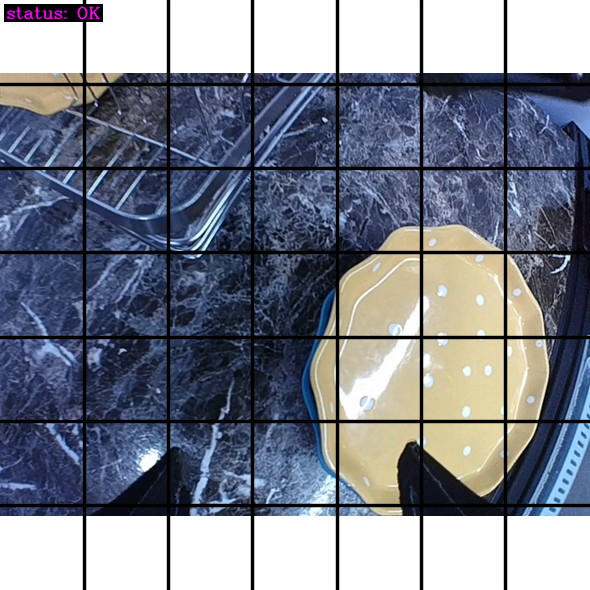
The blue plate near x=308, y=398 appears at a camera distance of 6.8 inches.
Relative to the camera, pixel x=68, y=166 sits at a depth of 8.5 inches.
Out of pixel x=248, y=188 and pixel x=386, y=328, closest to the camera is pixel x=386, y=328.
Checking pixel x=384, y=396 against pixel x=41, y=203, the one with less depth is pixel x=384, y=396.
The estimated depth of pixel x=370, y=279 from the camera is 7.1 inches.
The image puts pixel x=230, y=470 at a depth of 7.2 inches.
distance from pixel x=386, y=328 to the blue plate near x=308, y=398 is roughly 2.5 inches
